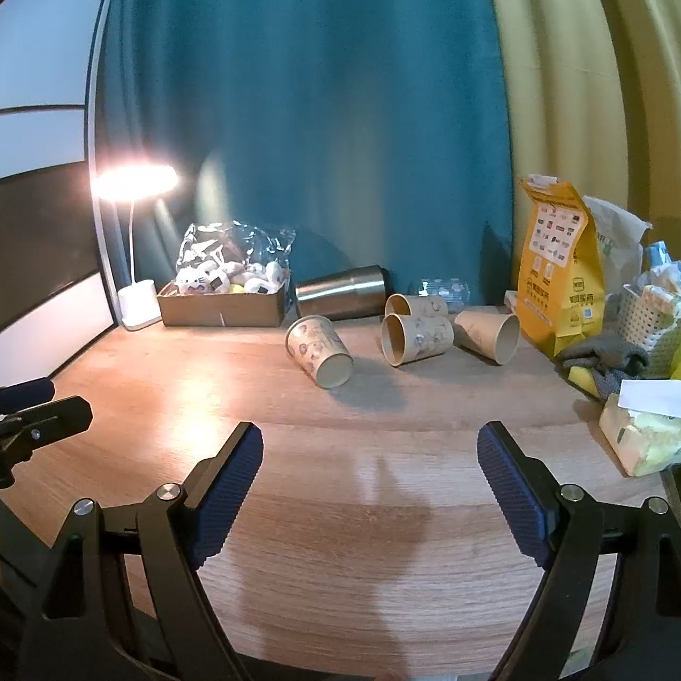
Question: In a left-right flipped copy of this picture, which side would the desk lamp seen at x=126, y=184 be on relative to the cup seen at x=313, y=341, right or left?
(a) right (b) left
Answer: a

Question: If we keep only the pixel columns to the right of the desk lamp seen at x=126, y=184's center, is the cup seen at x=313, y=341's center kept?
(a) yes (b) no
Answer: a

